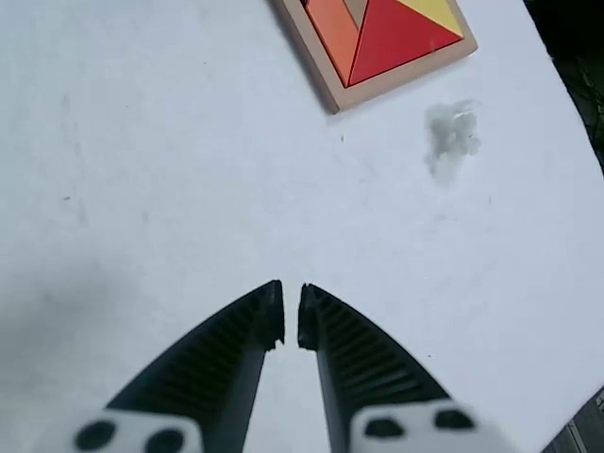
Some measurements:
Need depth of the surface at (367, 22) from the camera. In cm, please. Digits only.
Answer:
26.1
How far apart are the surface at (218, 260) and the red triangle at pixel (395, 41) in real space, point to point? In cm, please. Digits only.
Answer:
17.4
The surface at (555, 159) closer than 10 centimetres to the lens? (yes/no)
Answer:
no
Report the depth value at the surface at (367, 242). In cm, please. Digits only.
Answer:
24.8
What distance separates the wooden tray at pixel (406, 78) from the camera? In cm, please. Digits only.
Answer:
26.9
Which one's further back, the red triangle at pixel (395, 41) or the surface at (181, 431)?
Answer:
red triangle at pixel (395, 41)
